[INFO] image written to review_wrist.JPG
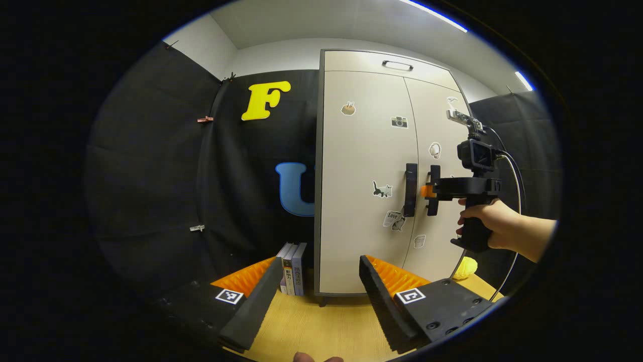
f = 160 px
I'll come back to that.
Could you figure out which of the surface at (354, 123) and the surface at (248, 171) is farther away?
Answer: the surface at (248, 171)
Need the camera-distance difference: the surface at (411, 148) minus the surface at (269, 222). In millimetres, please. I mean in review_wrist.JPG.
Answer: around -472 mm
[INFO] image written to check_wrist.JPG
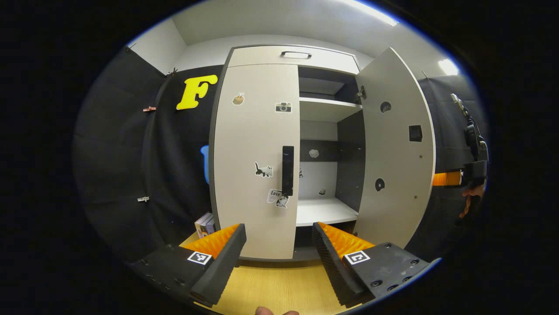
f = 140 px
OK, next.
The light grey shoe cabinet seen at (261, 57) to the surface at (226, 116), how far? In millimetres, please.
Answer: around 285 mm
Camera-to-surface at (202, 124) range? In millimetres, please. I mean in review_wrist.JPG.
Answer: around 655 mm
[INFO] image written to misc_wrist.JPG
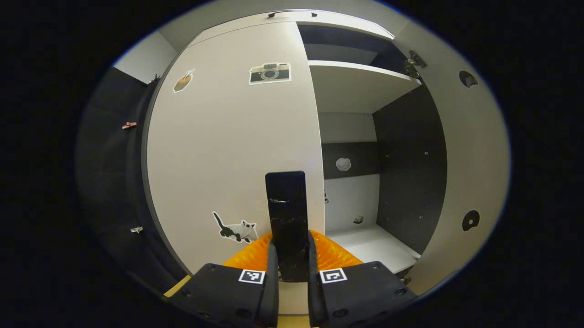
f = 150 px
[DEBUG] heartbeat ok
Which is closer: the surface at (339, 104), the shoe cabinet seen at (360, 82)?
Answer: the shoe cabinet seen at (360, 82)
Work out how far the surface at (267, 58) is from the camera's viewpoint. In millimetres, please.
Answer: around 136 mm
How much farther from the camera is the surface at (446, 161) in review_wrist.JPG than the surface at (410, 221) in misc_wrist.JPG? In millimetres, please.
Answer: 96 mm
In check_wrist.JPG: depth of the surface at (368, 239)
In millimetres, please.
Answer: around 327 mm
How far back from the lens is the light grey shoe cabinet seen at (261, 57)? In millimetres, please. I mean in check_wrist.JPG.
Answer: around 372 mm
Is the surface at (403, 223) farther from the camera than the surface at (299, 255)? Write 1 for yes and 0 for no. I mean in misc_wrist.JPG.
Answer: 1
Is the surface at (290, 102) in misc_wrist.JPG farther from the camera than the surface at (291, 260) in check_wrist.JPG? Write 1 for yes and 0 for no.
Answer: 0
